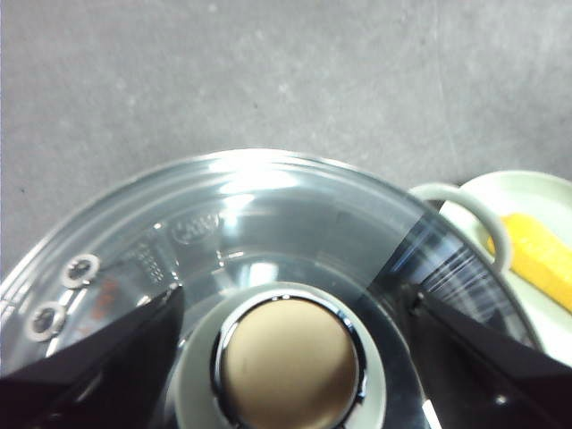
Operator: How far off is the plate at (541, 196) from the hand's fingertips?
Robot: About 345 mm
Operator: How far forward, along the gripper's axis, is the corn from the tips of the jaws?
Robot: About 172 mm
Operator: gripper has to go left to reach the corn? Write 1 for yes and 0 for no.
Robot: 0
